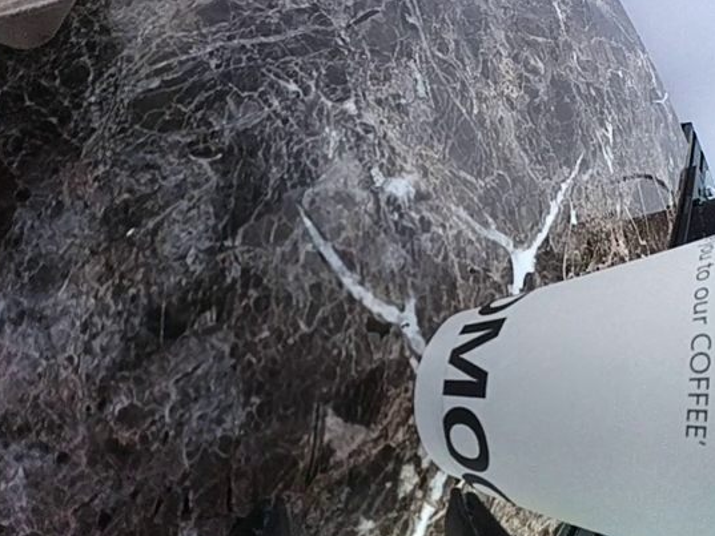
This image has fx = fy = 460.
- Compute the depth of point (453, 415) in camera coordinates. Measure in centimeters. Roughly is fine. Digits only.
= 12
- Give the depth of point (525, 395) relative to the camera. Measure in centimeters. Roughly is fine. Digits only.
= 10
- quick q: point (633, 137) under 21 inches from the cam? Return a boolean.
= True
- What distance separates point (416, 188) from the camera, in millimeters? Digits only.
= 151
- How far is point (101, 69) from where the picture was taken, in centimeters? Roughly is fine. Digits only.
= 10
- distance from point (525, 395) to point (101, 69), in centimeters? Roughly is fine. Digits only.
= 13
